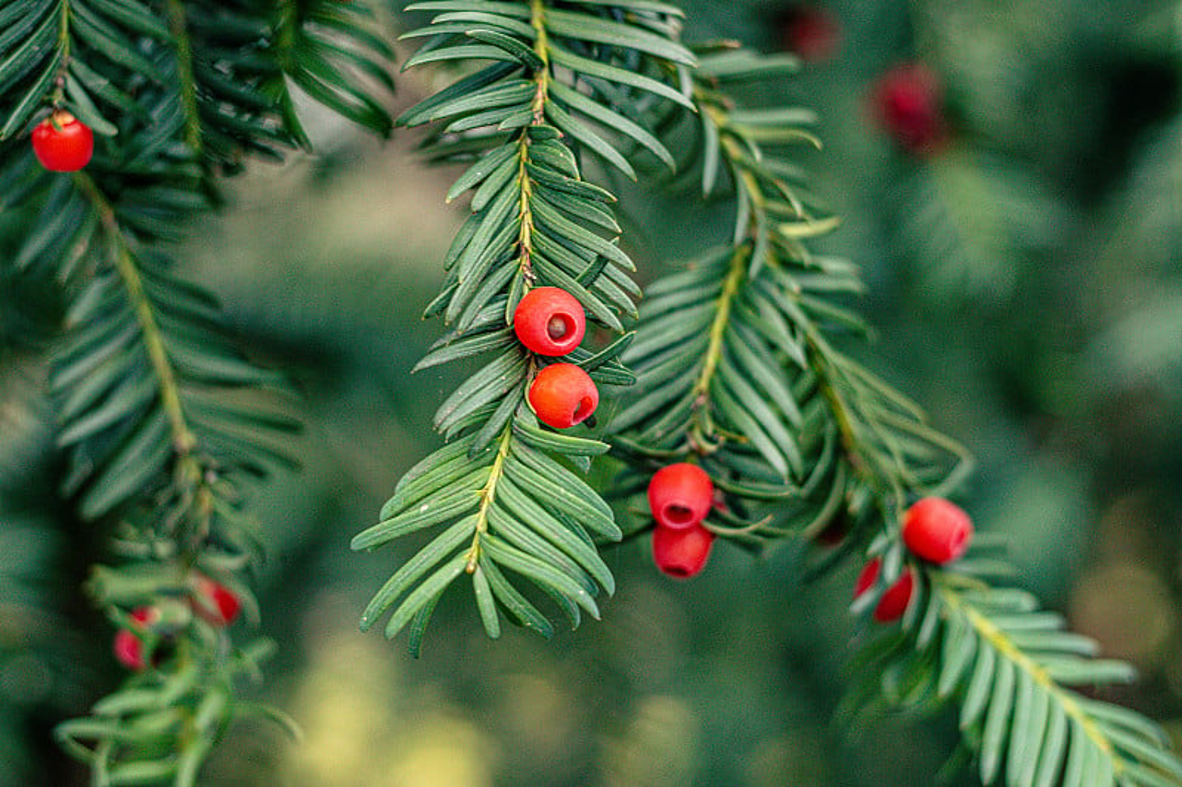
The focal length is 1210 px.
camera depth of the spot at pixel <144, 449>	19 centimeters
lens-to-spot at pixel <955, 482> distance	19 centimeters
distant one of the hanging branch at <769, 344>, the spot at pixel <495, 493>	The hanging branch at <769, 344>
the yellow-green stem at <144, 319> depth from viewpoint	19 centimeters
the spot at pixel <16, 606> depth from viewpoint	28 centimeters
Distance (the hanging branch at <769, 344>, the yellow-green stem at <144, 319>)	10 centimeters
